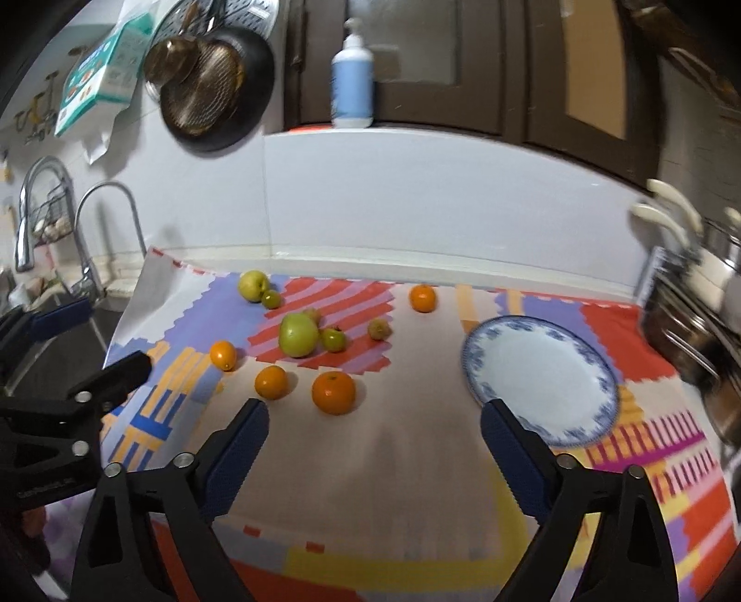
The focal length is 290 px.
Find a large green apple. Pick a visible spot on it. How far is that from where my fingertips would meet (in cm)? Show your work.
Where the fingertips would meet: pixel (376, 397), depth: about 12.9 cm
Large green apple: pixel (299, 335), depth: about 29.8 cm
Forward = object depth - fingertip depth = 29.8 - 12.9 = 16.9 cm
Right of the fingertips: about -8.1 cm
Down from the fingertips: about -1.9 cm
Total distance = sqrt(forward^2 + right^2 + down^2) = sqrt(16.9^2 + (-8.1)^2 + (-1.9)^2) = 18.8 cm
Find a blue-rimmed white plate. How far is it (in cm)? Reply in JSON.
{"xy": [540, 380], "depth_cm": 29.2}
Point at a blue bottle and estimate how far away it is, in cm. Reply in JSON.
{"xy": [352, 79], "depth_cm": 29.4}
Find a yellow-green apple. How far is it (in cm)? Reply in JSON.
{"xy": [254, 286], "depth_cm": 39.0}
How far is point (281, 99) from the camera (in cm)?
35.4
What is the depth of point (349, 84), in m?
0.299
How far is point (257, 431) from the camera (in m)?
0.093
